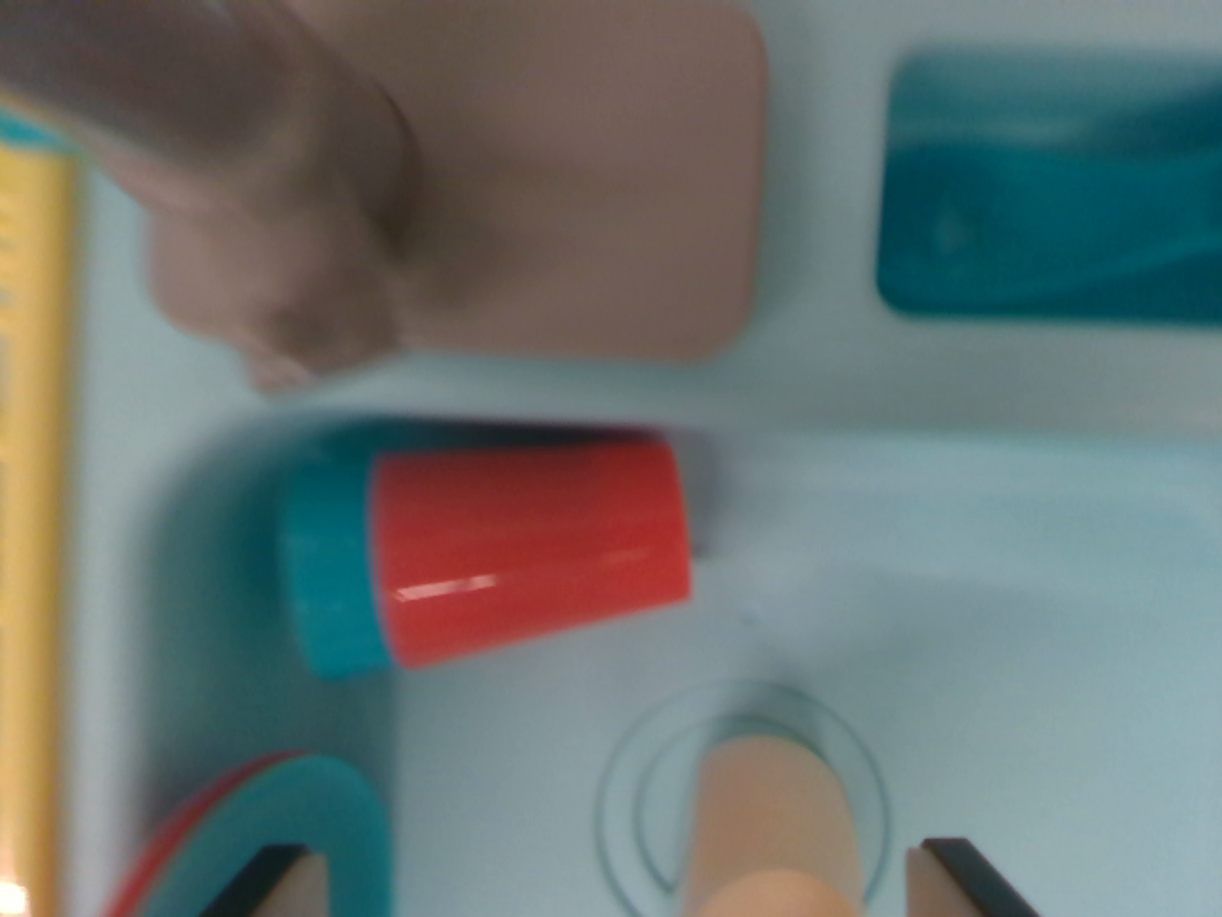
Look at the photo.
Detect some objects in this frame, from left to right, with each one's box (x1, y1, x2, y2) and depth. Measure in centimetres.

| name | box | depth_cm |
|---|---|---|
| yellow plastic rack | [0, 113, 76, 917] | 16.8 |
| red cup | [286, 437, 691, 674] | 20.0 |
| beige cylindrical object | [684, 736, 863, 917] | 18.5 |

